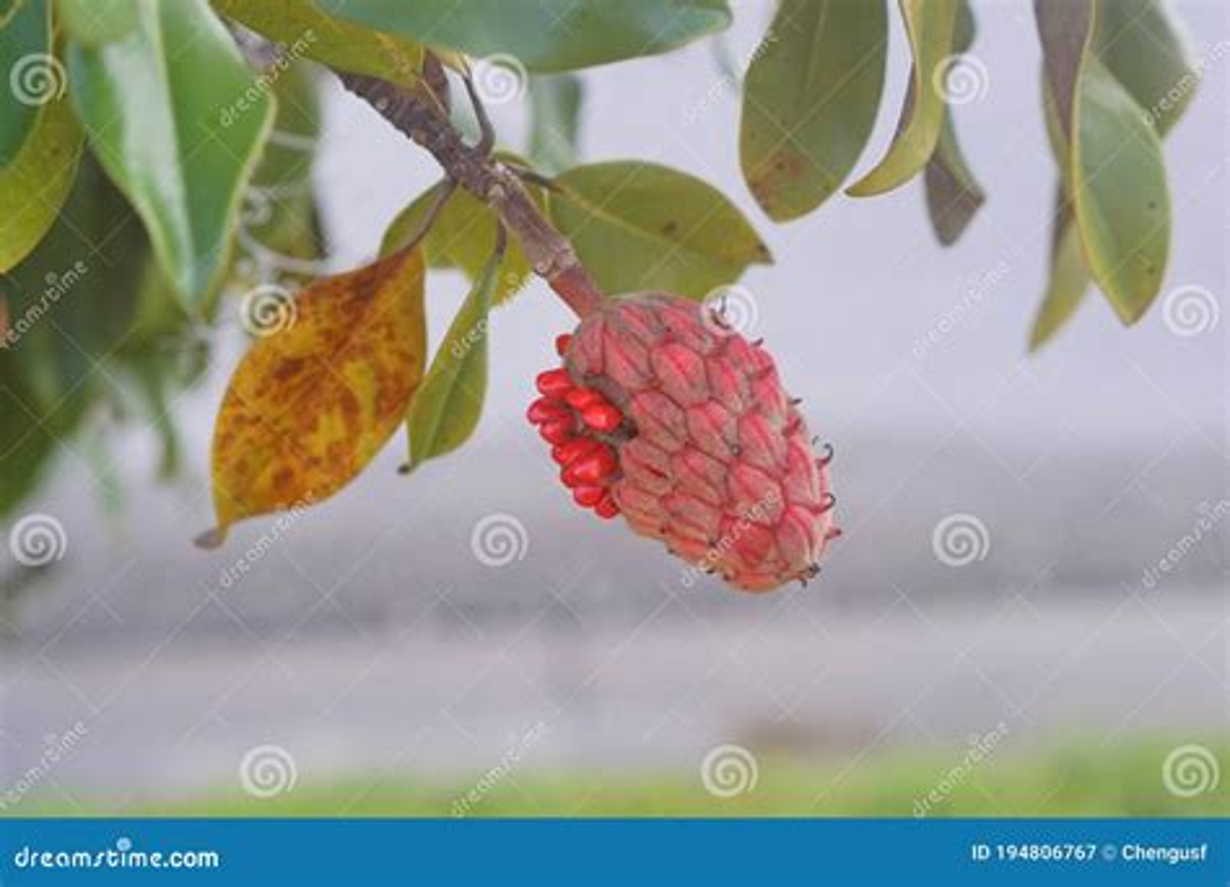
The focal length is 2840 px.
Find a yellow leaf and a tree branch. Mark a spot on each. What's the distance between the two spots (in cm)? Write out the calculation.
Yellow leaf: at (320, 390), depth ≈ 77.1 cm
Tree branch: at (483, 188), depth ≈ 76.3 cm
Offset in the image plane ≈ 7.0 cm
Depth offset = 77.1 - 76.3 = 0.8 cm
Distance = √(offset in the image plane² + depth offset²) = √(7.0² + 0.8²) = 7.0 cm
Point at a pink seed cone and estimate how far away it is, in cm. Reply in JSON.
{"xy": [699, 439], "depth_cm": 74.2}
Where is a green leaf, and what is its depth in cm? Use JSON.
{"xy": [455, 377], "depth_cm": 80.5}
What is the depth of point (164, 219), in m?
0.648
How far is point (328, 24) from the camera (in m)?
0.731
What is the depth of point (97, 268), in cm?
86.1
